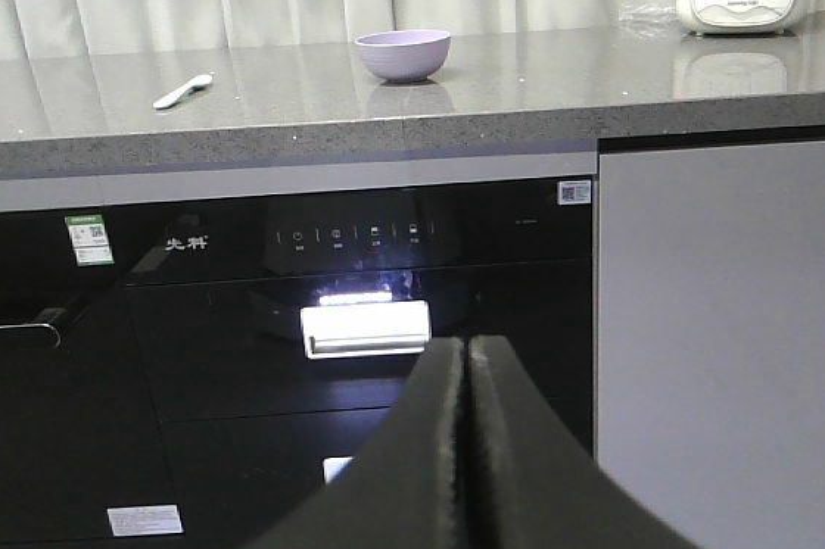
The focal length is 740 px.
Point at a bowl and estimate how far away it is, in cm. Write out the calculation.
Location: (411, 55)
Opposite edges: (361, 55), (445, 55)
Span in the image = 445 - 361 = 84 px
Actual span ≈ 11.1 cm
Distance from the camera = focal length * actual span / span in the image = 740 * 11.1 / 84 = 97.8 cm
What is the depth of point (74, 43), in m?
1.442
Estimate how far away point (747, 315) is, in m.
0.948
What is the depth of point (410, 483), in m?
0.077
